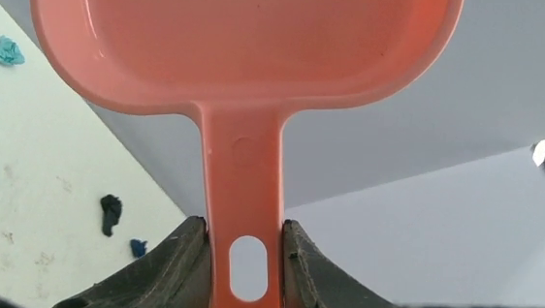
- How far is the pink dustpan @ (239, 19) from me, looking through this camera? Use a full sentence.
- From the lens, the pink dustpan @ (239, 19) is about 5.8 inches away.
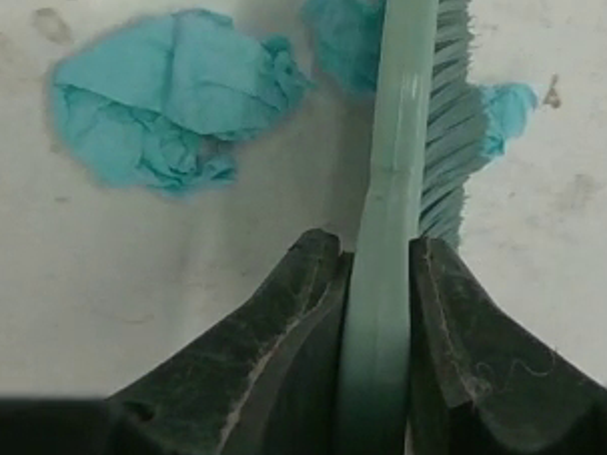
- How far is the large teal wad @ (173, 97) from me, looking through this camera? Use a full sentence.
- From the lens, the large teal wad @ (173, 97) is about 9.5 inches away.
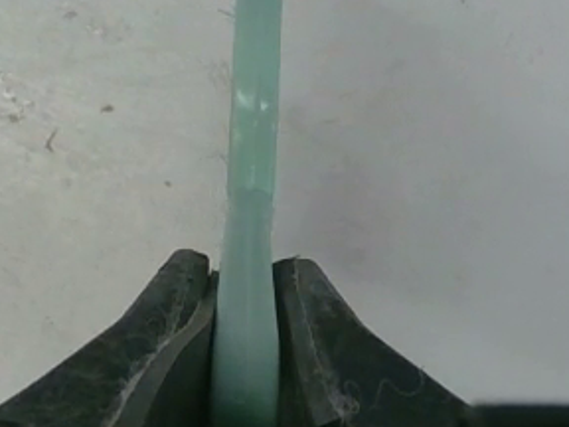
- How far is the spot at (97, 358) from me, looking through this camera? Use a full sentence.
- From the lens, the spot at (97, 358) is about 3.7 inches away.
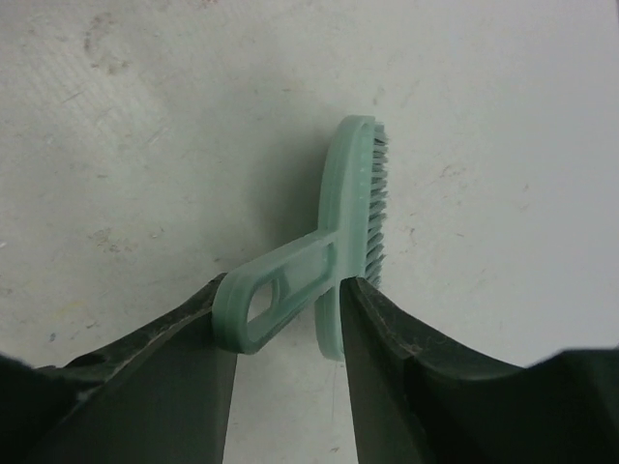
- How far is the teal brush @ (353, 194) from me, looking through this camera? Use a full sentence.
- From the lens, the teal brush @ (353, 194) is about 7.6 inches away.
